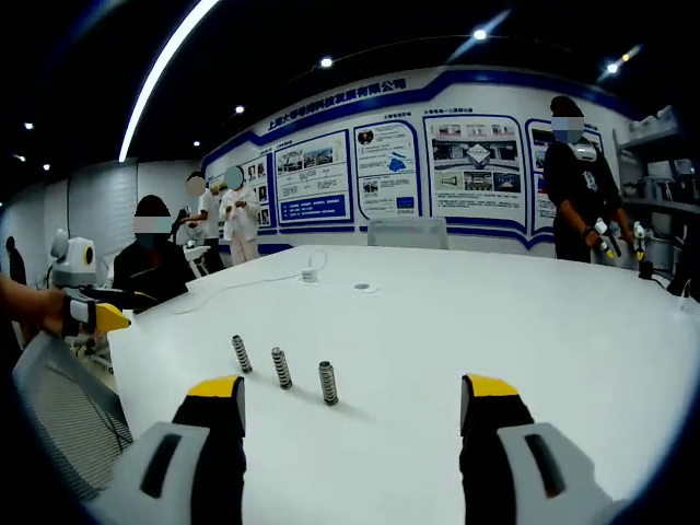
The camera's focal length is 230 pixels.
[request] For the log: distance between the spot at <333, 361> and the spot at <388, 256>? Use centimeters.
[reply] 70.7 cm
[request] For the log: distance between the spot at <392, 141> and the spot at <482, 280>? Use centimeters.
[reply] 196.6 cm
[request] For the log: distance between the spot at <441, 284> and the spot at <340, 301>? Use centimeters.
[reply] 27.4 cm
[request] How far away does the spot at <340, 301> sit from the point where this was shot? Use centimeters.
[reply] 53.5 cm
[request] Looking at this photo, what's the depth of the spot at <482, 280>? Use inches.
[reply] 23.4 in
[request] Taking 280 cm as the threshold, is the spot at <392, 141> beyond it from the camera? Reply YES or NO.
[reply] NO
